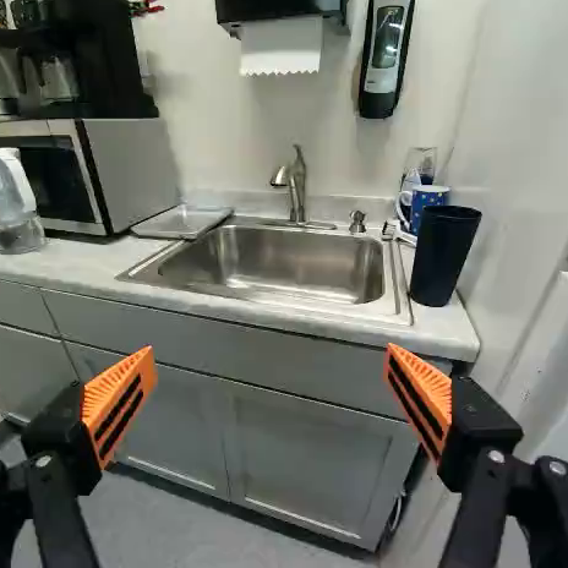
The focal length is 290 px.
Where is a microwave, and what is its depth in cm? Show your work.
Pixel: (102, 175)
Edges: (64, 120), (66, 232)
Apparent size = √((66 - 64)² + (232 - 120)²) = 112 px
Physical size ≈ 30.4 cm
Depth = focal length × physical size / apparent size = 290 × 30.4 / 112 = 78.7 cm
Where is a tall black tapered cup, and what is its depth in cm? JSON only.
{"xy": [447, 230], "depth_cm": 45.8}
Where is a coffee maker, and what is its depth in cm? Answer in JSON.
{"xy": [75, 50], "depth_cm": 75.5}
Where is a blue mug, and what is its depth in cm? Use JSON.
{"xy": [425, 195], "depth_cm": 75.0}
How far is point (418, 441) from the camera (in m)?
0.583
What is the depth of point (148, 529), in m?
0.904
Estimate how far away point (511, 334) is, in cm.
36.7
